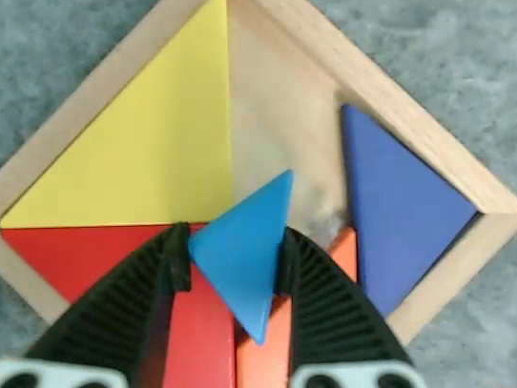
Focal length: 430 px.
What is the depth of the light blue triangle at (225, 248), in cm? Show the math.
Physical size ~ 2.4 cm
Endpoints: (189, 241), (278, 258)
Size in pixels = sqrt((278 - 189)**2 + (258 - 241)**2) = 91 px
Distance = focal length * physical size / size in pixels = 430 * 2.4 / 91 = 11.3 cm
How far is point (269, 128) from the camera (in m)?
0.131
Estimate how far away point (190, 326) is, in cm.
12.3
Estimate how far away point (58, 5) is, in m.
0.137
